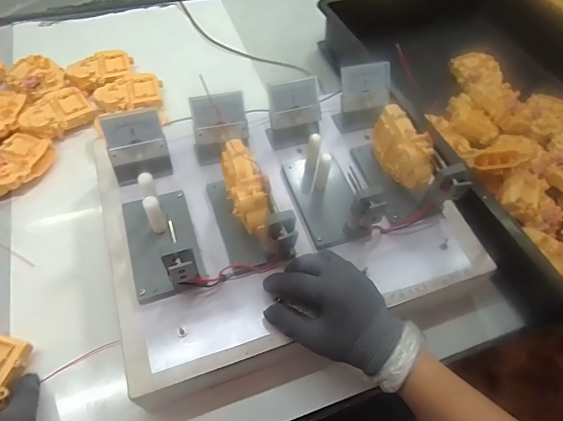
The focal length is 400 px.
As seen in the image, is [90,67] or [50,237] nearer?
[50,237]

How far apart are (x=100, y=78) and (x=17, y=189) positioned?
0.225 meters

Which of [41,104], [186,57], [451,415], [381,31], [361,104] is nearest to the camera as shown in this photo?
[451,415]

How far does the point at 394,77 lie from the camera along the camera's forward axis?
96.7cm

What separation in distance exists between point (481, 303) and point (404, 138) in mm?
235

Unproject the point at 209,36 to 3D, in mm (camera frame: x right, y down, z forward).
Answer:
(-140, -338, 767)

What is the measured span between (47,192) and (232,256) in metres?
0.298

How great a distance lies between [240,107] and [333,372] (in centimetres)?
31.7

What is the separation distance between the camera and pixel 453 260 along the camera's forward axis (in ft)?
1.450

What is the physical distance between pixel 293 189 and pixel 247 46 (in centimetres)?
42.4

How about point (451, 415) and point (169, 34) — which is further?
point (169, 34)

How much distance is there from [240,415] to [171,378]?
0.347 feet

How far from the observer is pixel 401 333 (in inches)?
14.04

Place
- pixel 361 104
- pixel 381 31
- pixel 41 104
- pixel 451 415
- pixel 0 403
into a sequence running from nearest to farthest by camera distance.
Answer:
pixel 451 415, pixel 0 403, pixel 361 104, pixel 41 104, pixel 381 31

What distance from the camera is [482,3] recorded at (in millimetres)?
784

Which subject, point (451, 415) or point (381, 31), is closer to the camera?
point (451, 415)

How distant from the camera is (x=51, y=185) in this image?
54.6 cm

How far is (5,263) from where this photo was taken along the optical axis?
0.474 metres

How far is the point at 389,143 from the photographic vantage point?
46.5 centimetres

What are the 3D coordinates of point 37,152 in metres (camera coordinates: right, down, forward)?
(-0.333, -0.079, 0.538)

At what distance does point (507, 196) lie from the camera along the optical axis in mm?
516

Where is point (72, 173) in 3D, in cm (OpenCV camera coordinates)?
(-29.3, -5.2, 55.3)

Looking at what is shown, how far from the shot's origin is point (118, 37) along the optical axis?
0.766m
